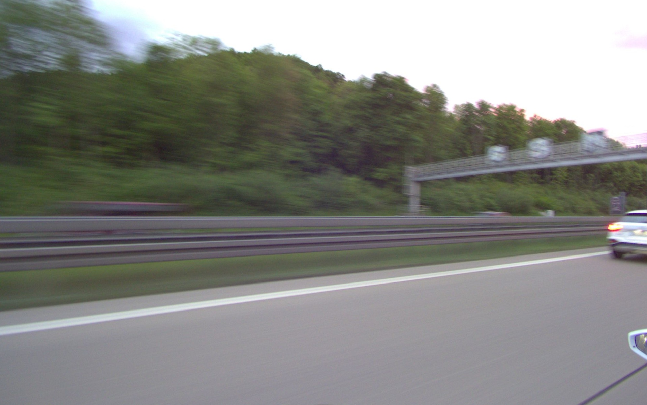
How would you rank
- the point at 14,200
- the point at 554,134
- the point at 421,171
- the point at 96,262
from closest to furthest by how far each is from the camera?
the point at 96,262 → the point at 14,200 → the point at 421,171 → the point at 554,134

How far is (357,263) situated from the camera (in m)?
7.97

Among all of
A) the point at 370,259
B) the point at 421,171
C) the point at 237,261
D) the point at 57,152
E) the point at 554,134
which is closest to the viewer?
the point at 237,261

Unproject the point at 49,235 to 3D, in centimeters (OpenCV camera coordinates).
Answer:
(-611, 65, 732)

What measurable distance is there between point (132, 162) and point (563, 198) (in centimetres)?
7723

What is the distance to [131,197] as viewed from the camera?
2794 cm

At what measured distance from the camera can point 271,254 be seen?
7799mm

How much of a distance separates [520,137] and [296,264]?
77296 mm

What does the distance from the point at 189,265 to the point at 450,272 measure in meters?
5.54

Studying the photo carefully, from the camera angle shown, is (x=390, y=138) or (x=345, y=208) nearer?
(x=345, y=208)

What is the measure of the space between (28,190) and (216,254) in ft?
88.0

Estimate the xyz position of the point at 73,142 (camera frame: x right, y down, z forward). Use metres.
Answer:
(-25.18, -5.96, 33.16)

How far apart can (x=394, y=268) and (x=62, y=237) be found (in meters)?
7.37

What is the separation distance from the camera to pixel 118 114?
36.4 m

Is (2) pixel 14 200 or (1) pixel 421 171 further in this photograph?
(1) pixel 421 171

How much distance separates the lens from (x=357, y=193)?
4021 centimetres

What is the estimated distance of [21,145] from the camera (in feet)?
104

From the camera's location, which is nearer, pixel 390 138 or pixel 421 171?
pixel 390 138

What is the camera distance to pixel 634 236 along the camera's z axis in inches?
306

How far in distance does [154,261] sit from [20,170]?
3117cm

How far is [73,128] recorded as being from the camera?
36.0 metres

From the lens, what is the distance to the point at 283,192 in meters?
33.1

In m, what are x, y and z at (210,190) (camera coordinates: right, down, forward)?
(-10.39, -1.22, 29.88)
